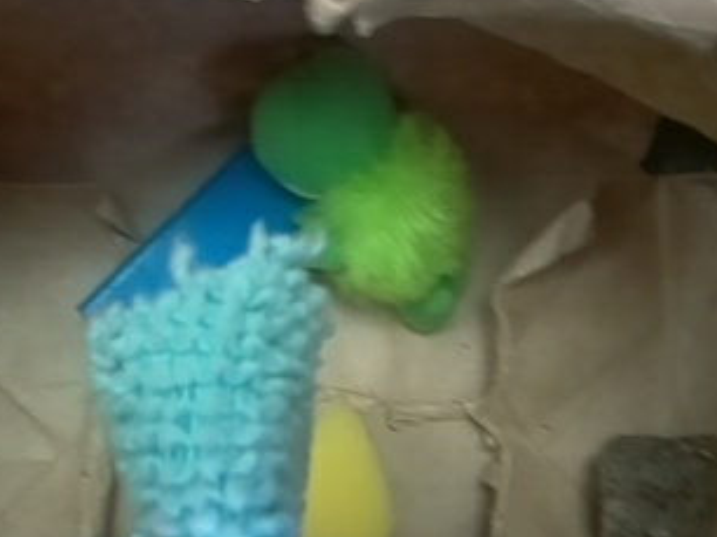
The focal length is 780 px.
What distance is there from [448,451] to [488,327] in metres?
0.035

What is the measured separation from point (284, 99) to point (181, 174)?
0.040 m

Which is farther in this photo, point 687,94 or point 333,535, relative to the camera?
point 333,535

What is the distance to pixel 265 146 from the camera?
190mm

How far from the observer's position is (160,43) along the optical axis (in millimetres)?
188

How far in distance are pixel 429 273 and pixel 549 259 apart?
3.2cm

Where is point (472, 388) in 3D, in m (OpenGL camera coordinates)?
(0.031, -0.032, -0.214)

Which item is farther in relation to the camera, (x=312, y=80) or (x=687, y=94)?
(x=312, y=80)

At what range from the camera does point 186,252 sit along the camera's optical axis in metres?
0.192

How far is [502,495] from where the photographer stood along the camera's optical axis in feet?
0.677

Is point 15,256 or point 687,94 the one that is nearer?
point 687,94

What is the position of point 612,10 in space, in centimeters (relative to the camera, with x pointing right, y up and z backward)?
(3.6, 3.6, -11.9)

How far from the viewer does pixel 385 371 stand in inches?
8.32

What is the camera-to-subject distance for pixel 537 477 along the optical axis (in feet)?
0.686

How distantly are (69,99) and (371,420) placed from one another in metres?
0.116

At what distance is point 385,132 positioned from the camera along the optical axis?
0.614ft

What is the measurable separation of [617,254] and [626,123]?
1.37 inches

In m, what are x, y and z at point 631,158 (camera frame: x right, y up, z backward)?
(0.074, 0.030, -0.229)

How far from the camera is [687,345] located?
0.217m

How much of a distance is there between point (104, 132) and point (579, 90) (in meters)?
0.124

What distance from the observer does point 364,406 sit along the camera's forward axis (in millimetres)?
208
